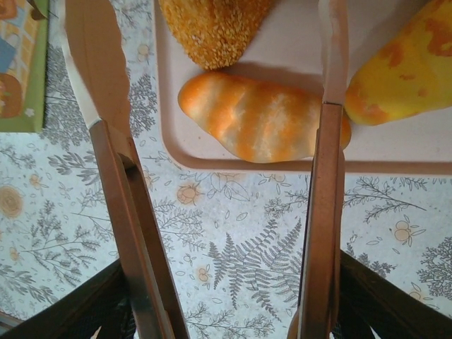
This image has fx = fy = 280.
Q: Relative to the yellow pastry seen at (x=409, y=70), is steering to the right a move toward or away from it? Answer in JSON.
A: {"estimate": "toward"}
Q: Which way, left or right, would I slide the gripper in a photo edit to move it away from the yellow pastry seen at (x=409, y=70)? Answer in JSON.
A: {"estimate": "left"}
